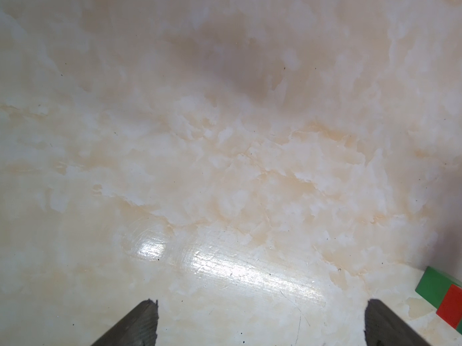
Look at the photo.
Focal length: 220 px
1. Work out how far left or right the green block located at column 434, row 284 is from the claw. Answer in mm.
right by 188mm
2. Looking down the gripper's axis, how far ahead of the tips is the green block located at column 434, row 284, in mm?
107mm
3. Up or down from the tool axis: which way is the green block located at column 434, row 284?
down
